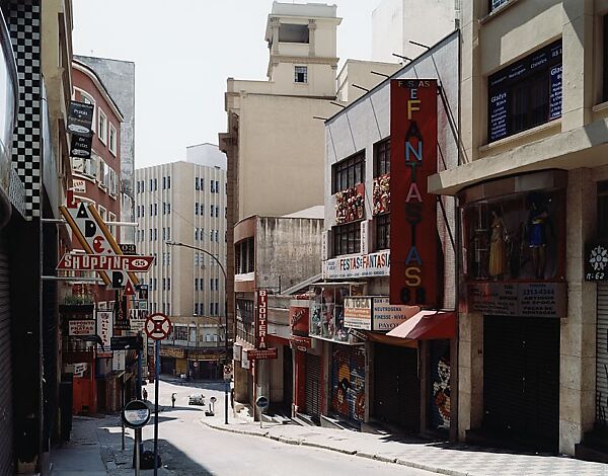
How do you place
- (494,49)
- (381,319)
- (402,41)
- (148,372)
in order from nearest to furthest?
1. (494,49)
2. (381,319)
3. (402,41)
4. (148,372)

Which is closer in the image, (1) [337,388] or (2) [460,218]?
(2) [460,218]

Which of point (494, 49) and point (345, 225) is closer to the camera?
point (494, 49)

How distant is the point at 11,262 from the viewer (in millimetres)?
13656

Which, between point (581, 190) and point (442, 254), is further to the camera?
point (442, 254)

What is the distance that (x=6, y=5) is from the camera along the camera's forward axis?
1380 centimetres

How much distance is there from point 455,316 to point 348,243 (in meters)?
9.03

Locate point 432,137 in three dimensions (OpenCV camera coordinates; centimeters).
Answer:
(345, -271, 2083)

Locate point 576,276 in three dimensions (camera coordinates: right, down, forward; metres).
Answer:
(5.57, 0.80, 15.87)

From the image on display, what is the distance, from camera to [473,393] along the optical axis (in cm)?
1961

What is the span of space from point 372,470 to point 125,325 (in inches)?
714

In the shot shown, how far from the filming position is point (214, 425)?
117ft

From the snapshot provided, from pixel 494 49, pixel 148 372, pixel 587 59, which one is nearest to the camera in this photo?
pixel 587 59

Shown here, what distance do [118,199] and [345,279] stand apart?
2377 cm

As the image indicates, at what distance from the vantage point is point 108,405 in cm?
4206

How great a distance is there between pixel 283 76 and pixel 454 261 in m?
37.8

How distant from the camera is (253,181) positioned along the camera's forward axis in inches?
1849

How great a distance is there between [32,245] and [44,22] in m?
6.22

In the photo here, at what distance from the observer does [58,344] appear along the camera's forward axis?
72.4 ft

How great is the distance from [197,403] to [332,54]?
97.0 feet

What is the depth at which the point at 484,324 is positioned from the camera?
19.7 meters

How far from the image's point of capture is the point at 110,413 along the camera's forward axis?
4088cm

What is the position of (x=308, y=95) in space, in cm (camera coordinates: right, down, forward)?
(32, -996, 5419)
